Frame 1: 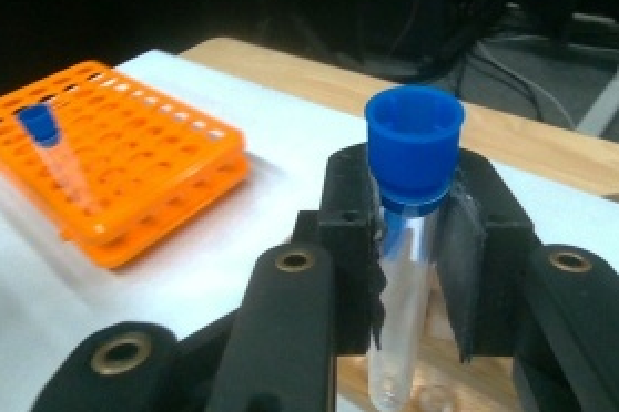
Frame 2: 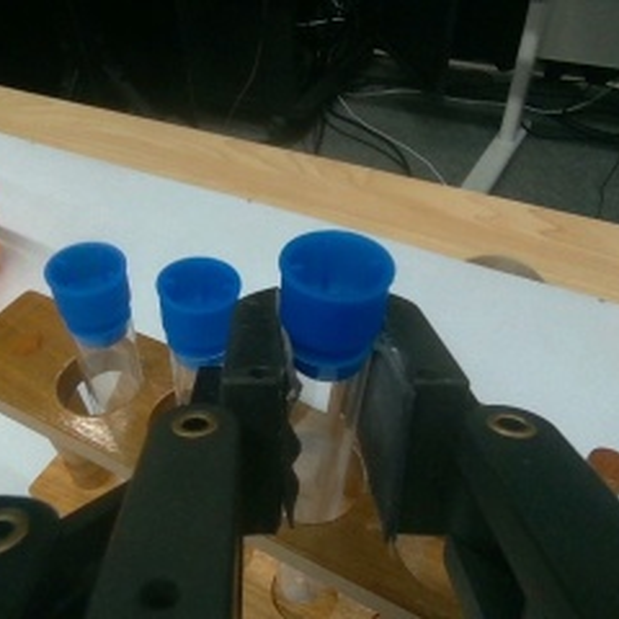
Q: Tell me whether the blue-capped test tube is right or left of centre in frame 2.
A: left
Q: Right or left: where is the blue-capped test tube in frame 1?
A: left
